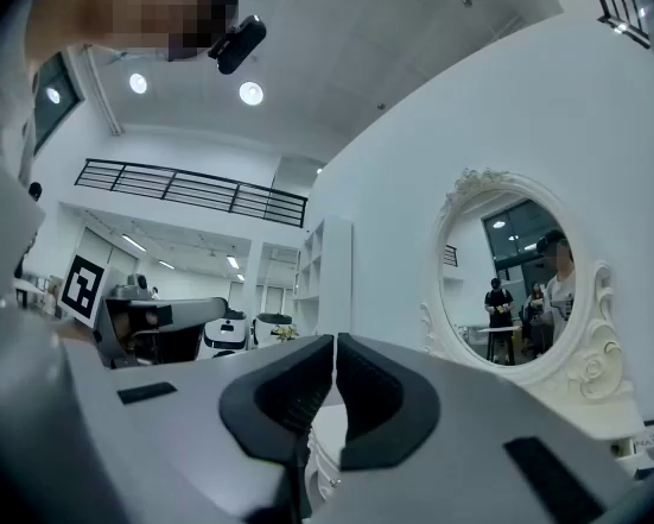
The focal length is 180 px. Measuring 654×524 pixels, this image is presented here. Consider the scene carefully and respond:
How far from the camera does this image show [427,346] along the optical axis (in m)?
0.602

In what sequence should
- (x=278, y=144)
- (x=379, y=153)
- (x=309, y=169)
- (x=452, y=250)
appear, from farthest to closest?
(x=309, y=169) > (x=278, y=144) > (x=379, y=153) > (x=452, y=250)

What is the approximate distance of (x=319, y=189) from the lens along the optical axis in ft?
9.369

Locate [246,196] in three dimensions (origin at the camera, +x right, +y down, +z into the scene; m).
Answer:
(-1.748, -1.369, 3.537)

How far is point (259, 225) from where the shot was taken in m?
3.322

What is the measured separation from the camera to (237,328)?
6.933ft

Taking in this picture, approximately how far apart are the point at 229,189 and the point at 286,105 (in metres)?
2.448

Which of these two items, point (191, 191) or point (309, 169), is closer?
point (191, 191)

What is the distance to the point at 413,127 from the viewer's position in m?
0.840

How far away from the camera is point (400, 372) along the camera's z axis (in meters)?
0.066

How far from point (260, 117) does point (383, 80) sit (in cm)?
307.5

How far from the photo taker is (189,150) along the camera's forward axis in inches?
133.56

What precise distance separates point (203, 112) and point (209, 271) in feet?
15.925

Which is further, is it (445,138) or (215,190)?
(215,190)

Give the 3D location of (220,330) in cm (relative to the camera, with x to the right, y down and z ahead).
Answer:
(-129.2, 84.6, 197.4)

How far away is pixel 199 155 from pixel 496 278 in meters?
5.437

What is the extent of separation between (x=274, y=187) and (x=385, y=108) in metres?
3.347

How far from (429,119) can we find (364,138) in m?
0.909

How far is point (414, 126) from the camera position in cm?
83.1

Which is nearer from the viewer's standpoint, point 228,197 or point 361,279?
point 361,279

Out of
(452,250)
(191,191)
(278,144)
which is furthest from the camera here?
(278,144)

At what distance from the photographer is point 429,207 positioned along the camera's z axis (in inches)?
28.41

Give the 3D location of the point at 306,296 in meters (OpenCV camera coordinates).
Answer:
(-0.181, 0.308, 1.595)
